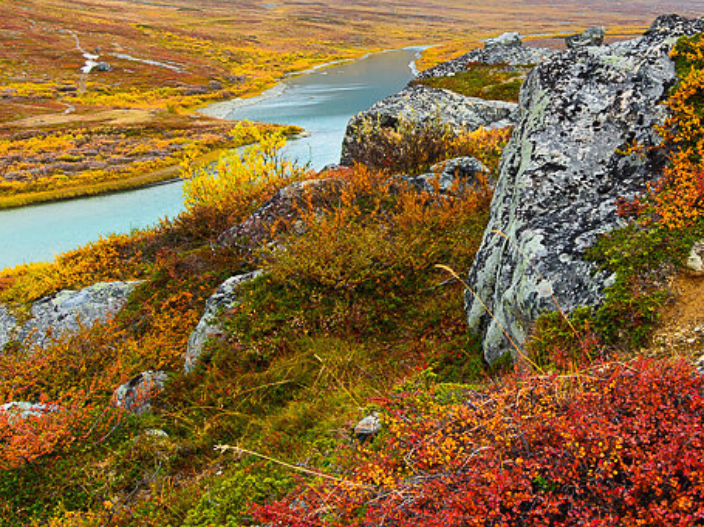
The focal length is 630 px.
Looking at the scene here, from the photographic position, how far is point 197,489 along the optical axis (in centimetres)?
773

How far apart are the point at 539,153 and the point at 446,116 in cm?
1871

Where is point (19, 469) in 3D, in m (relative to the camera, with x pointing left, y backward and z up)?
(3.83, -8.85, -2.39)

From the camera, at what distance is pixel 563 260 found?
796 centimetres

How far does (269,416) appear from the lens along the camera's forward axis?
8.99m

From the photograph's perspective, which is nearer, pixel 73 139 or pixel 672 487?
pixel 672 487

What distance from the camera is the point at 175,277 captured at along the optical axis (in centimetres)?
1573

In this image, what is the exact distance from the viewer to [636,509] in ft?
11.8

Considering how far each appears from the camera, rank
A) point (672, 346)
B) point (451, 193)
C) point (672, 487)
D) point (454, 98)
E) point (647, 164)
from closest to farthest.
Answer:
point (672, 487) → point (672, 346) → point (647, 164) → point (451, 193) → point (454, 98)

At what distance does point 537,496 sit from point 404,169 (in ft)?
56.5

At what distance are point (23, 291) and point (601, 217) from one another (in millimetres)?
15913

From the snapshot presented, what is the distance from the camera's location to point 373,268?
448 inches

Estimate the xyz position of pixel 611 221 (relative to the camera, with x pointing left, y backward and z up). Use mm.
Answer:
(-3546, -8072, 562)

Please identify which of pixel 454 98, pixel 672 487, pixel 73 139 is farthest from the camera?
pixel 73 139

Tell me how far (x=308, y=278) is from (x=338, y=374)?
2.52 meters

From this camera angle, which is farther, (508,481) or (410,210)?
(410,210)

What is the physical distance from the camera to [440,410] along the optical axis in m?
5.60

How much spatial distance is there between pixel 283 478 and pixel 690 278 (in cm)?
492

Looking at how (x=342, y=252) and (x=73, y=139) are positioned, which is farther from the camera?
(x=73, y=139)

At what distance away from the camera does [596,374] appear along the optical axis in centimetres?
495

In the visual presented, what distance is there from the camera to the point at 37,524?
791cm

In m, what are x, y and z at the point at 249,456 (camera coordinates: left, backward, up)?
(1.09, -8.15, -2.24)

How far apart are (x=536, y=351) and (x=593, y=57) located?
5.46 meters
